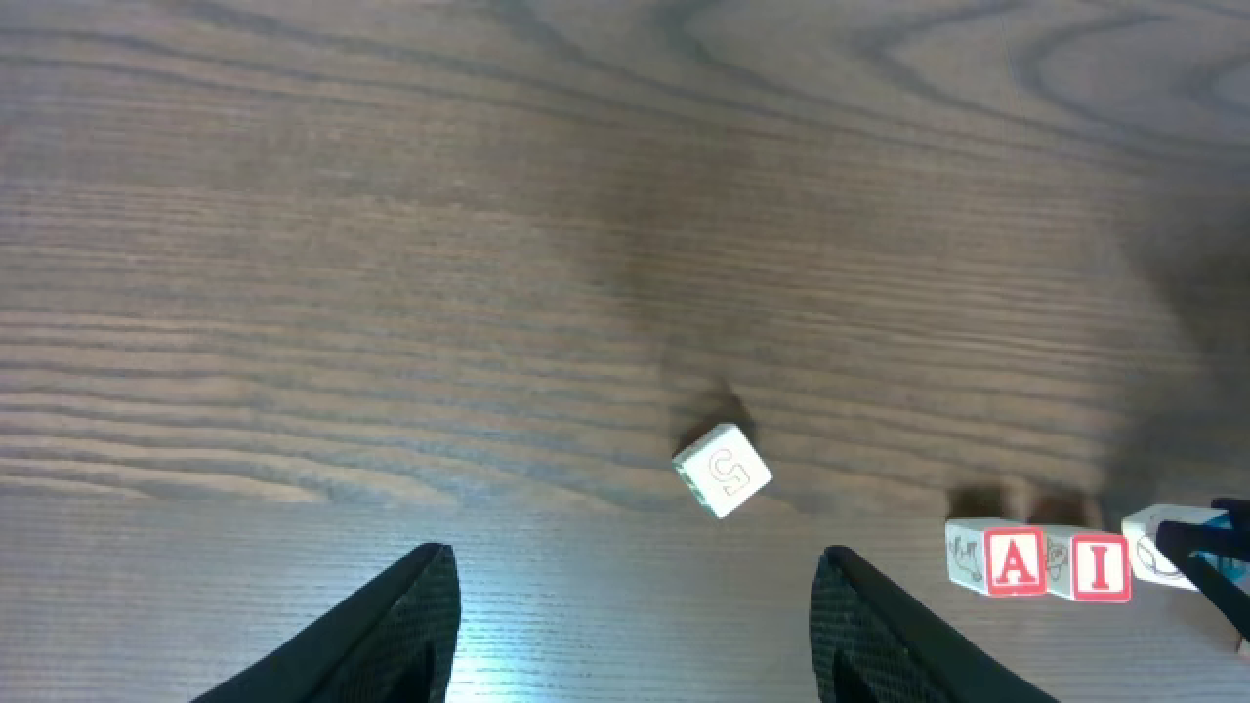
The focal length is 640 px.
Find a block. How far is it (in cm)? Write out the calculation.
Location: (723, 469)
Edges: (700, 440), (746, 501)
Apparent size = sqrt((746 - 700)^2 + (501 - 440)^2) = 76 px
Real size: about 3.4 cm
Depth = focal length * real size / apparent size = 640 * 3.4 / 76 = 28.6 cm
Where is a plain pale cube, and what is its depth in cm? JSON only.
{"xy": [1157, 569], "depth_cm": 29.8}
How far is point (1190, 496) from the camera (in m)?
0.33
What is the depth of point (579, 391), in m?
0.31
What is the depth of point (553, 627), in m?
0.29
